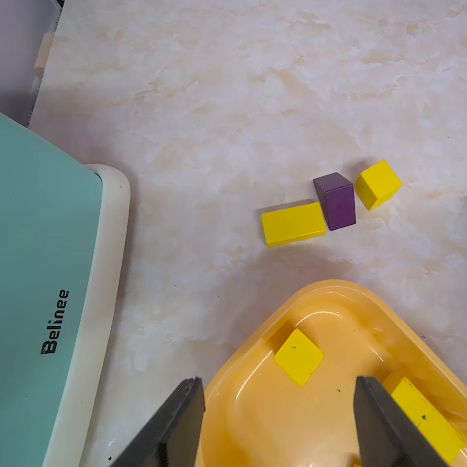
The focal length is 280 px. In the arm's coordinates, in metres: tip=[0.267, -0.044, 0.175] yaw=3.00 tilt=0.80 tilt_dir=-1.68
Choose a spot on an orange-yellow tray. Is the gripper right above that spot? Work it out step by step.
Orange-yellow tray: at (279, 443)
Spot straight below the gripper: (281, 364)
Gap right in the image ≈ -0.004 m
Gap up in the image ≈ -0.058 m
Image right, in the arm's axes = (cos(yaw), sin(yaw)) = (cos(3.00), sin(3.00)) = (-0.990, 0.141)
Image up, in the arm's axes = (-sin(yaw), cos(yaw)) = (-0.141, -0.990)
Move = gap right * image right + gap up * image up = -0.004 * (-0.990, 0.141) + (-0.058) * (-0.141, -0.990) = (0.012, 0.057) m
Goal = tip + move = (0.267, -0.044) + (0.012, 0.057) = (0.279, 0.013) m
Length of the move = sqrt(0.012^2 + 0.057^2) = 0.058 m
Lined up (within 0.02 m)? 0.058 >= 0.02, so no
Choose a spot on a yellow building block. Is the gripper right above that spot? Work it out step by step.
Yellow building block: at (378, 183)
Spot straight below the gripper: (281, 364)
Gap right in the image ≈ 0.094 m
Gap up in the image ≈ 0.150 m
Image right, in the arm's axes = (cos(yaw), sin(yaw)) = (cos(3.00), sin(3.00)) = (-0.990, 0.141)
Image up, in the arm's axes = (-sin(yaw), cos(yaw)) = (-0.141, -0.990)
Move = gap right * image right + gap up * image up = 0.094 * (-0.990, 0.141) + 0.150 * (-0.141, -0.990) = (-0.114, -0.135) m
Goal = tip + move = (0.267, -0.044) + (-0.114, -0.135) = (0.153, -0.179) m
Length of the move = sqrt((-0.114)^2 + (-0.135)^2) = 0.177 m
Lined up (within 0.02 m)? 0.177 >= 0.02, so no
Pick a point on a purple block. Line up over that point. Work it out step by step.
Purple block: at (334, 187)
Spot straight below the gripper: (281, 364)
Gap right in the image ≈ 0.052 m
Gap up in the image ≈ 0.147 m
Image right, in the arm's axes = (cos(yaw), sin(yaw)) = (cos(3.00), sin(3.00)) = (-0.990, 0.141)
Image up, in the arm's axes = (-sin(yaw), cos(yaw)) = (-0.141, -0.990)
Move = gap right * image right + gap up * image up = 0.052 * (-0.990, 0.141) + 0.147 * (-0.141, -0.990) = (-0.072, -0.138) m
Goal = tip + move = (0.267, -0.044) + (-0.072, -0.138) = (0.195, -0.182) m
Length of the move = sqrt((-0.072)^2 + (-0.138)^2) = 0.156 m
Already lined up (within 0.02 m)? 0.156 >= 0.02, so no
